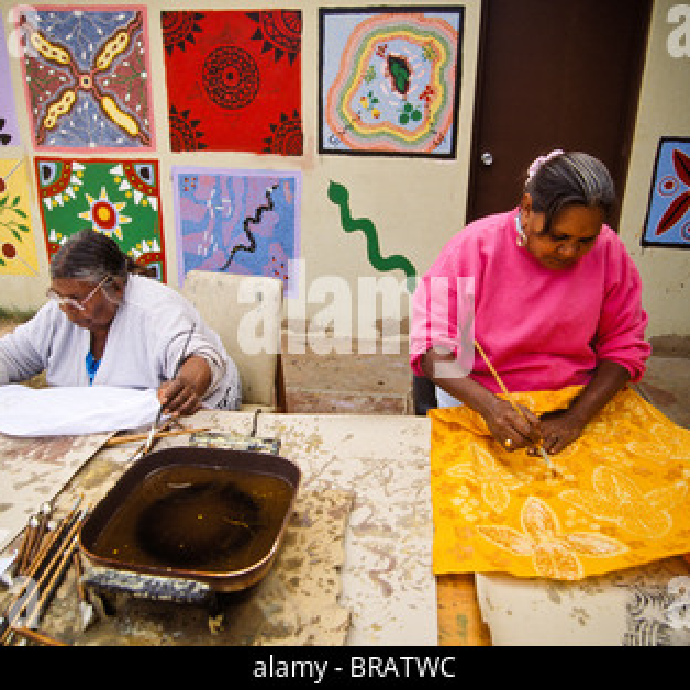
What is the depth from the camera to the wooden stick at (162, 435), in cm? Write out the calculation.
Opposite edges: (102, 445), (210, 429)
Real size parallel to the image plane ≈ 30.9 cm
Apparent size = √((210 − 102)² + (445 − 429)²) = 109 px
Focal length ≈ 580 px
Distance = focal length × real size ÷ apparent size = 580 × 30.9 ÷ 109 = 164.4 cm
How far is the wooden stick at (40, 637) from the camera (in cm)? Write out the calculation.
Opposite edges: (14, 627), (65, 646)
Real size parallel to the image plane ≈ 9.7 cm
Apparent size = √((65 − 14)² + (646 − 627)²) = 54 px
Distance = focal length × real size ÷ apparent size = 580 × 9.7 ÷ 54 = 104.2 cm
